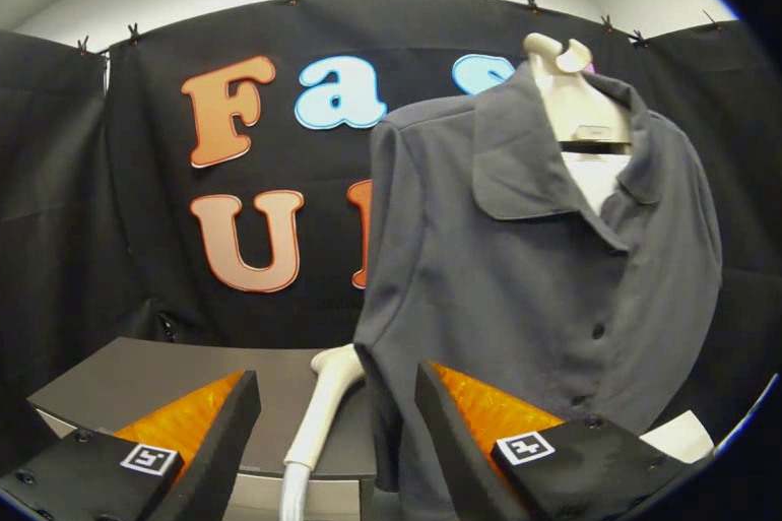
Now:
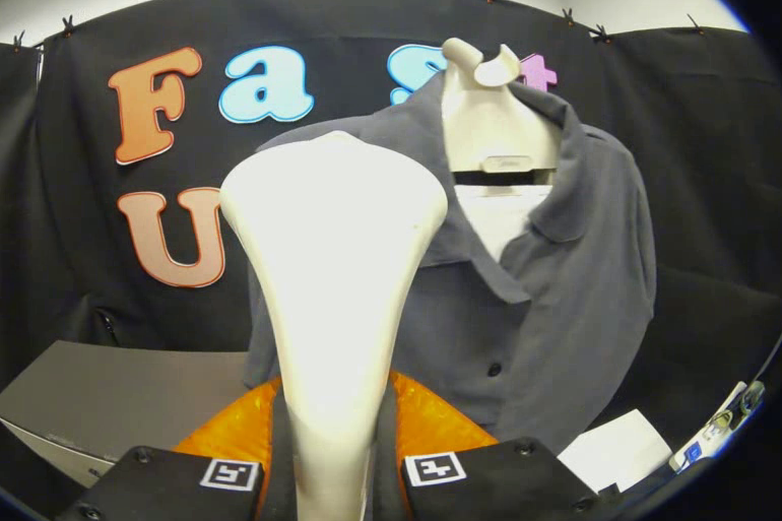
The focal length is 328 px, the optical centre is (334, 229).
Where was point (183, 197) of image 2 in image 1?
[259, 200]
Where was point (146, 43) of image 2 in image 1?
[218, 51]
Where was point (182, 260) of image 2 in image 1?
[254, 264]
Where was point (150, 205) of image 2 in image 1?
[225, 208]
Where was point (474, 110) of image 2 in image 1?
[559, 91]
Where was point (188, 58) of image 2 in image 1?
[261, 66]
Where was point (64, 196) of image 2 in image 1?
[132, 198]
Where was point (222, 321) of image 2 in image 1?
[287, 328]
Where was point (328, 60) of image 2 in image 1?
[397, 69]
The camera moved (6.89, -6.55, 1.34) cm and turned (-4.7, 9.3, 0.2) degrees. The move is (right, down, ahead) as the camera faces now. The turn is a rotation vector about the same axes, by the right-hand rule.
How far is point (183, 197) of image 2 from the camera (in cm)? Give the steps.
Match in image 1: (259, 200)
Lens distortion: too large to triangulate
Depth ≈ 89.0 cm
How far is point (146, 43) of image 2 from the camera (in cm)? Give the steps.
Match in image 1: (218, 51)
Lens distortion: too large to triangulate
Depth ≈ 71.5 cm
